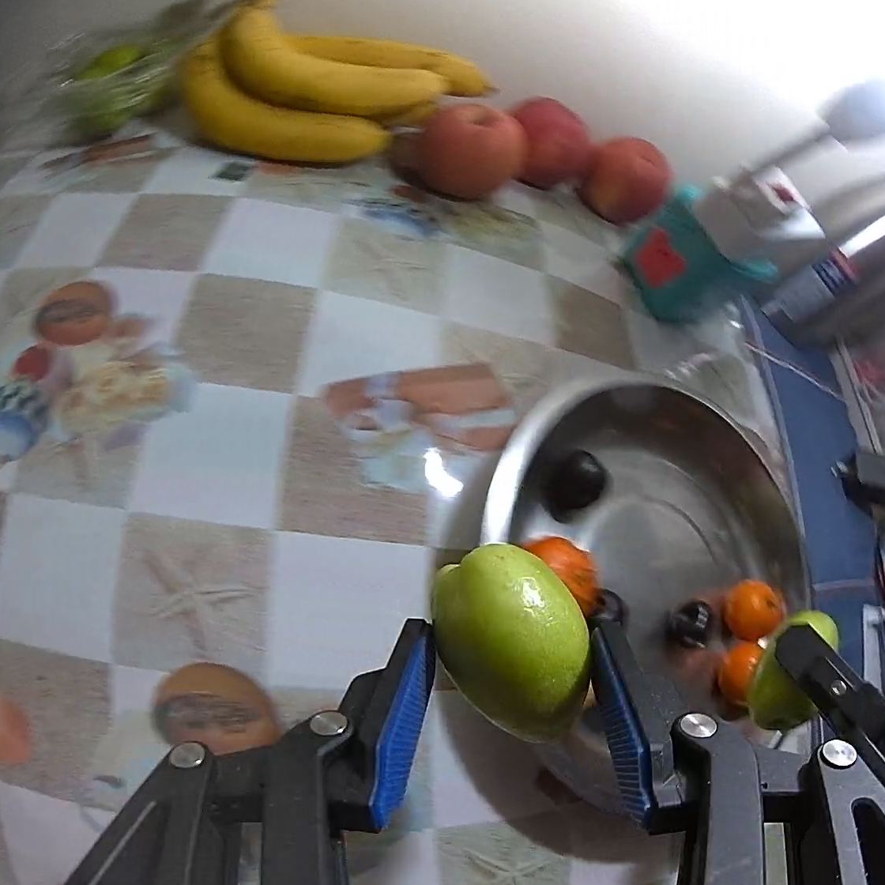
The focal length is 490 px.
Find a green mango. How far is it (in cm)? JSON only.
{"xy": [513, 652], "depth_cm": 10.2}
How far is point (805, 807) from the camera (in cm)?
5.8
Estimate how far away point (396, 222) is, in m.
0.25
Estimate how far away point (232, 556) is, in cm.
16.8
